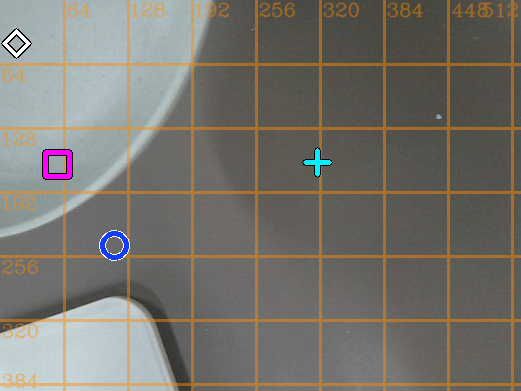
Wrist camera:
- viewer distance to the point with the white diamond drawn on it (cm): 19.4
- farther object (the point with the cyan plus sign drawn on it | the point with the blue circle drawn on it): point with the blue circle drawn on it
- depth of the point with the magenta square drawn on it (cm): 19.1
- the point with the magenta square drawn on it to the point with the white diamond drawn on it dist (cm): 5.8
